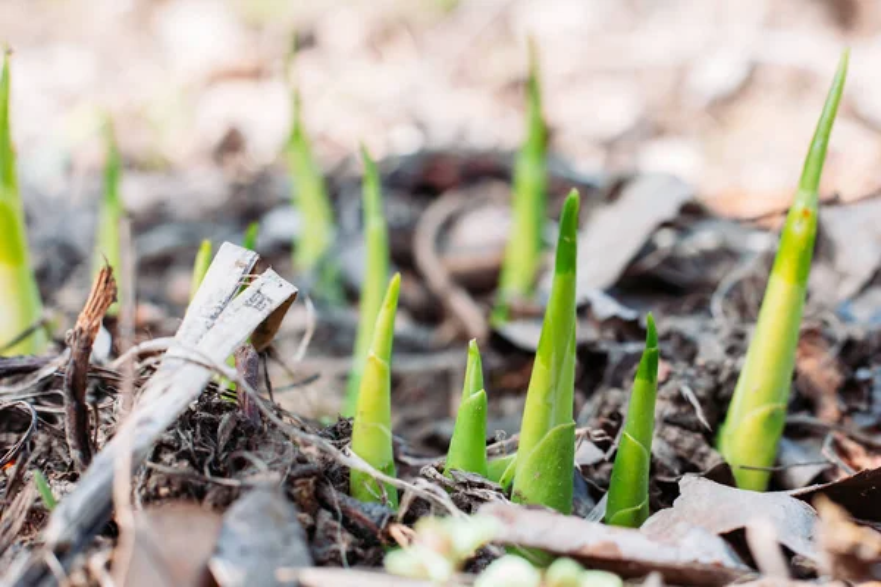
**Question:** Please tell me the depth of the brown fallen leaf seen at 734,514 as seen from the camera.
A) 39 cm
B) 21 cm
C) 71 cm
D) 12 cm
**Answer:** B) 21 cm

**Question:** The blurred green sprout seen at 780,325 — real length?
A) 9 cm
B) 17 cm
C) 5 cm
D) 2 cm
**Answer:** A) 9 cm

